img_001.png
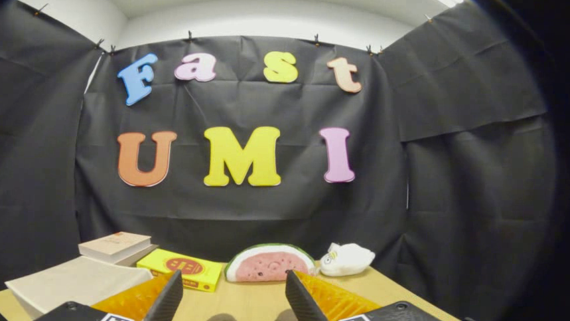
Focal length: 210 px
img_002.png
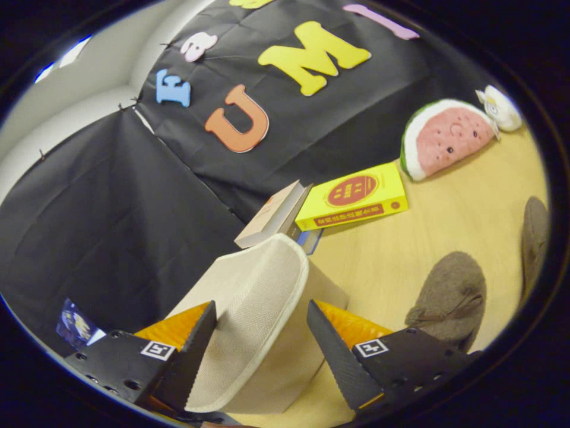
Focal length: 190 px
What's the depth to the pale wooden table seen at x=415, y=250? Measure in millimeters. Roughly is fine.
The camera is separated from the pale wooden table seen at x=415, y=250 by 240mm.
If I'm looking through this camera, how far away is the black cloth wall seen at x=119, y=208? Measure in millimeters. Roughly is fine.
The black cloth wall seen at x=119, y=208 has a depth from the camera of 723mm.
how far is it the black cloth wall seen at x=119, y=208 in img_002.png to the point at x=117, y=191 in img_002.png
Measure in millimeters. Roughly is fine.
Measured point to point, the black cloth wall seen at x=119, y=208 in img_002.png and the point at x=117, y=191 in img_002.png are 109mm apart.
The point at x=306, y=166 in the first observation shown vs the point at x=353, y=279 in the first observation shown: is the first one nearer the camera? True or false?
false
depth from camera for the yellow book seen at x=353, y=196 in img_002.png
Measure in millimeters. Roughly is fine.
Along the camera's viewing axis, the yellow book seen at x=353, y=196 in img_002.png is 417mm out.
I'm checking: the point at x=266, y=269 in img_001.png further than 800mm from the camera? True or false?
false
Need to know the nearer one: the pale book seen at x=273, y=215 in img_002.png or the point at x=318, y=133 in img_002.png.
From the camera's viewpoint, the closer of the pale book seen at x=273, y=215 in img_002.png and the point at x=318, y=133 in img_002.png is the pale book seen at x=273, y=215 in img_002.png.
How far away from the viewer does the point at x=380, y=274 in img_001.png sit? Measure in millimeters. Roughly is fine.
From the lens, the point at x=380, y=274 in img_001.png is about 623mm away.
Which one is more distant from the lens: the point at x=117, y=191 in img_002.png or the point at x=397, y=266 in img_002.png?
Checking the point at x=117, y=191 in img_002.png against the point at x=397, y=266 in img_002.png, the farther from the camera turns out to be the point at x=117, y=191 in img_002.png.
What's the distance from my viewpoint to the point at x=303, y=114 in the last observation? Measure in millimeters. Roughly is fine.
The distance from the camera to the point at x=303, y=114 in the last observation is 630mm.
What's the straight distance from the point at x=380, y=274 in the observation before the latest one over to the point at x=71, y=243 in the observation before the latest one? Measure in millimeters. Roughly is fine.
The straight-line distance between the point at x=380, y=274 in the observation before the latest one and the point at x=71, y=243 in the observation before the latest one is 1429mm.
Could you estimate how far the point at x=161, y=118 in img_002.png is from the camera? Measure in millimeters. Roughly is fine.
The point at x=161, y=118 in img_002.png has a depth from the camera of 884mm.
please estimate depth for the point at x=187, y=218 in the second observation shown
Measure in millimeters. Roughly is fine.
The picture puts the point at x=187, y=218 in the second observation shown at a depth of 926mm.
